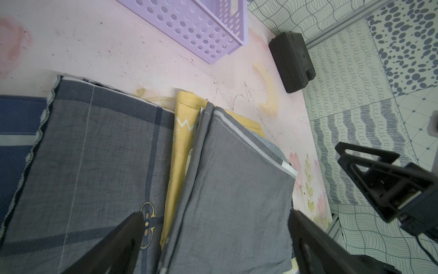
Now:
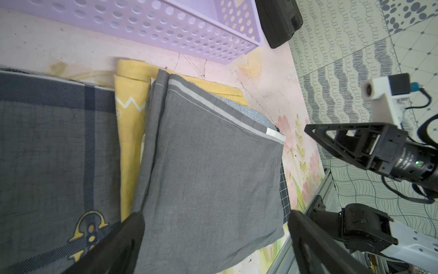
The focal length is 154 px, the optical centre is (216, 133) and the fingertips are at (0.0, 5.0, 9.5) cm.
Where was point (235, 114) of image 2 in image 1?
[258, 145]
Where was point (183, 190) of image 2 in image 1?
[214, 200]
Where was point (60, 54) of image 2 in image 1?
[143, 82]
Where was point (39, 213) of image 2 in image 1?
[121, 194]
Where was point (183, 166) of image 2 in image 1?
[216, 180]
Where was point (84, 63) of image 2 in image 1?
[155, 90]
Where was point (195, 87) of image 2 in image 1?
[232, 118]
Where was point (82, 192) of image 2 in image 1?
[144, 185]
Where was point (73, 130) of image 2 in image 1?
[146, 138]
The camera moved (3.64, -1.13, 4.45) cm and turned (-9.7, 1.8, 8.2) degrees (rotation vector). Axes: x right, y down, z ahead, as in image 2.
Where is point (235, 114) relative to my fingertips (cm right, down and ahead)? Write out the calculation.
Match in image 1: (258, 145)
Lens distortion: small
With the camera's turn undone = (258, 145) rotated by (9.7, -1.8, -8.2) degrees = (252, 113)
Shift in x = 252 - 235 = 17 px
Pixels from centre = 252 - 216 = 36 px
Depth = (focal length * move right - pixels from centre * move ahead) / shift = (154 * 3.64 - 36 * 4.45) / 17 = (560.56 - 160.2) / 17 = 400.36 / 17 = 23.6 cm
Right of the camera: about 2.8 cm
Down from the camera: about -2.7 cm
From the fingertips = (right, down, depth) - fingertips = (2.8, -2.7, 23.6) - (0.0, 5.0, 9.5) = (2.8, -7.7, 14.1) cm
Would closing now pinch that exact spot? no
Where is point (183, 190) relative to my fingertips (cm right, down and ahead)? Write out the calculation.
Match in image 1: (214, 200)
Lens distortion: small
With the camera's turn undone = (214, 200) rotated by (9.7, -1.8, -8.2) degrees = (217, 171)
Shift in x = 217 - 183 = 34 px
Pixels from centre = 217 - 216 = 1 px
Depth = (focal length * move right - pixels from centre * move ahead) / shift = (154 * 3.64 - 1 * 4.45) / 34 = (560.56 - 4.45) / 34 = 556.11 / 34 = 16.4 cm
Right of the camera: about -3.5 cm
Down from the camera: about 5.7 cm
From the fingertips = (right, down, depth) - fingertips = (-3.5, 5.7, 16.4) - (0.0, 5.0, 9.5) = (-3.5, 0.7, 6.9) cm
Would closing now pinch that exact spot? no
